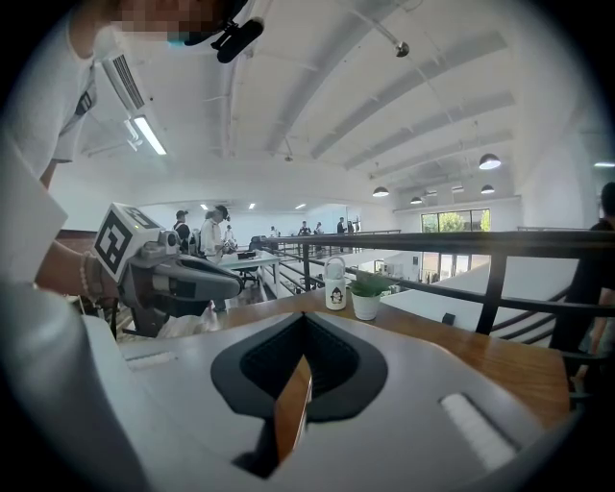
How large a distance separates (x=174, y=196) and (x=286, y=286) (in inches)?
151.14

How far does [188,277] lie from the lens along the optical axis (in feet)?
0.430

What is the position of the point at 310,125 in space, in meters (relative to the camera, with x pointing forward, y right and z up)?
(2.866, 0.131, 2.686)

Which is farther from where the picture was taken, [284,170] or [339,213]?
[339,213]

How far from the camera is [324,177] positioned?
4400 millimetres

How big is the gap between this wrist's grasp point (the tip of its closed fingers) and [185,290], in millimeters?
127

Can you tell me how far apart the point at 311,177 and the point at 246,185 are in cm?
196.1

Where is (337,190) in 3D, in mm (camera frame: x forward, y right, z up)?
(4615, 1079, 1651)

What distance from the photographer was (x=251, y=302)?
2178 millimetres

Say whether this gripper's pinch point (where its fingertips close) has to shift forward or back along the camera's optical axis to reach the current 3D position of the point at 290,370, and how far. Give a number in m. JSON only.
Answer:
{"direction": "back", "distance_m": 0.023}

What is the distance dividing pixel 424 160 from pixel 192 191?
673.4 cm

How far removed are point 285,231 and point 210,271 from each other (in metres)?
4.371

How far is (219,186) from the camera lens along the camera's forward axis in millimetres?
3449

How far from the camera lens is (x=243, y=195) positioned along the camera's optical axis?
12.206 ft

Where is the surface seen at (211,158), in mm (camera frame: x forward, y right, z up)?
(3195, -2508, 2214)

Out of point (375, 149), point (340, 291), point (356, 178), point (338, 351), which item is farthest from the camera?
point (356, 178)

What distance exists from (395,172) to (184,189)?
6.485 meters

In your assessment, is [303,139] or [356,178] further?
[356,178]

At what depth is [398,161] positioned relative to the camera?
399.3 centimetres

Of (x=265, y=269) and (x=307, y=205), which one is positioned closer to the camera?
(x=265, y=269)

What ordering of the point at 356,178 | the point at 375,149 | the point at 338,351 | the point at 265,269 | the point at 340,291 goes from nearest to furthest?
the point at 338,351 → the point at 340,291 → the point at 265,269 → the point at 375,149 → the point at 356,178

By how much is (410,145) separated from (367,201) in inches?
93.55

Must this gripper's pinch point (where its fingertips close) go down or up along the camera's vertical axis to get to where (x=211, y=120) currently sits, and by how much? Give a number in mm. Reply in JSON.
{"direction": "up", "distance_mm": 2486}

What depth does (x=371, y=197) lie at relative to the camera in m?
5.061

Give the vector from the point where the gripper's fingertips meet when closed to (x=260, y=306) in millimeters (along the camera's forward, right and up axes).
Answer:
(502, -194, -245)

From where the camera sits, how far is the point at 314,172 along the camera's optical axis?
4271mm

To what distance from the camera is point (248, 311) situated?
1.805 ft
